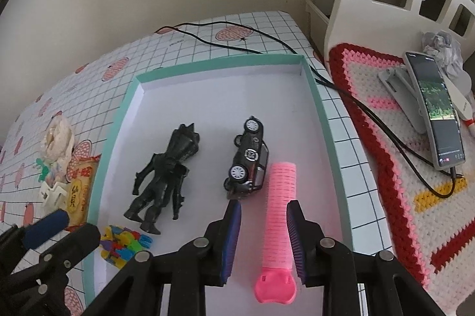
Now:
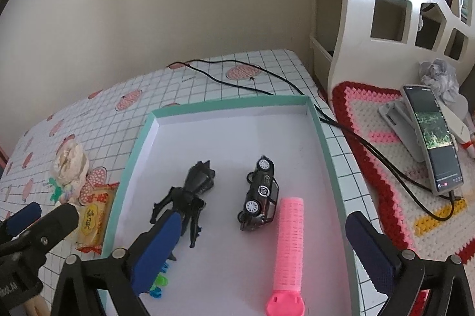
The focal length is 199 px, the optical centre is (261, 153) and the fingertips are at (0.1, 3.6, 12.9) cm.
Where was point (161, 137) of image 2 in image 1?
[146, 103]
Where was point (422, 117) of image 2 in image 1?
[424, 87]
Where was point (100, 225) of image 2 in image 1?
[84, 201]
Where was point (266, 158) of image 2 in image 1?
[254, 118]
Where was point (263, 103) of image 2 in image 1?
[254, 62]
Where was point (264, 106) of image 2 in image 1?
[255, 66]
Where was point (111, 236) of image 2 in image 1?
[95, 211]
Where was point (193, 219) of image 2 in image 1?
[175, 189]
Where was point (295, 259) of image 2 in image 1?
[285, 233]
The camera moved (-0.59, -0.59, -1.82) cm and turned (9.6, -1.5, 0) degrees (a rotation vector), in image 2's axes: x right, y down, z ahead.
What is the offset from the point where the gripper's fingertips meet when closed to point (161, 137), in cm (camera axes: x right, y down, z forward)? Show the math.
In image 1: (146, 103)
Lens distortion: too large to triangulate
Estimated depth ≈ 26.1 cm
Right of the camera ≈ -14.4 cm
Down from the camera ≈ -2.3 cm
Offset = (right, down, depth) - fingertips = (-14.4, -2.3, 26.1) - (0.1, 3.6, 12.9) = (-14.5, -5.9, 13.2) cm
If I closed now, would that point be between the fingertips? no
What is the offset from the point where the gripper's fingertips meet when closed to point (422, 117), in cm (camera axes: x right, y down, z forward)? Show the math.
In image 1: (424, 87)
Lens distortion: too large to triangulate
Estimated depth ≈ 20.4 cm
Right of the camera ≈ 22.2 cm
Down from the camera ≈ -5.0 cm
Offset = (right, down, depth) - fingertips = (22.2, -5.0, 20.4) - (0.1, 3.6, 12.9) = (22.1, -8.6, 7.5) cm
If I closed now, would that point be between the fingertips? no
